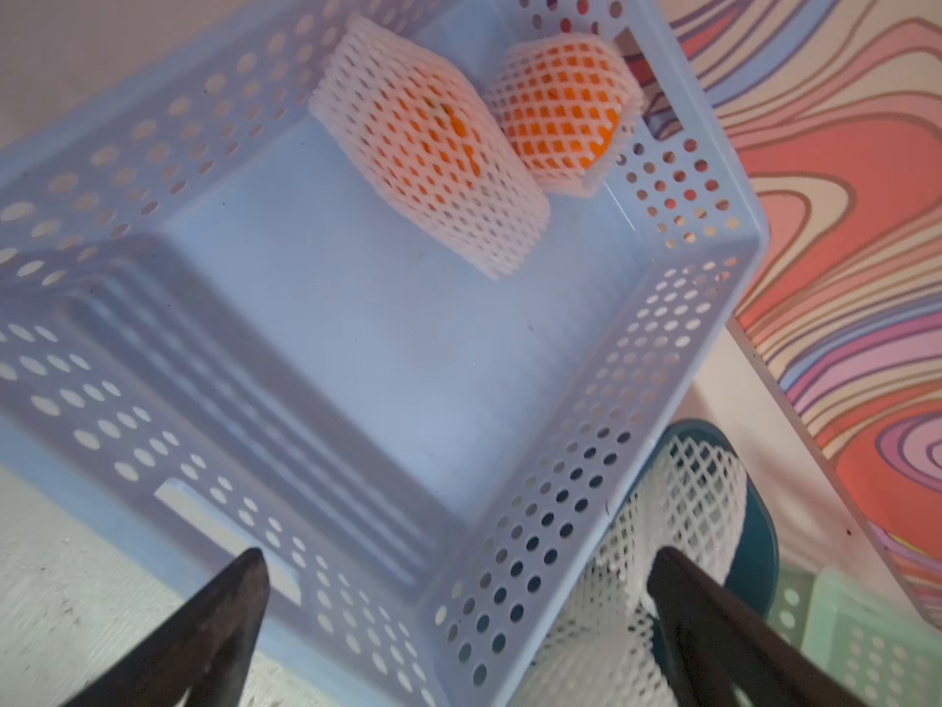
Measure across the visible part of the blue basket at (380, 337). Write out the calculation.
Physical size ~ 25.9 cm
Edge pixels: (116, 88), (648, 456)
Size in pixels = sqrt((648 - 116)**2 + (456 - 88)**2) = 647 px
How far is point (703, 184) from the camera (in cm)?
26.8
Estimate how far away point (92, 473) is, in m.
0.12
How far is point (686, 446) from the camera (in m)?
0.25
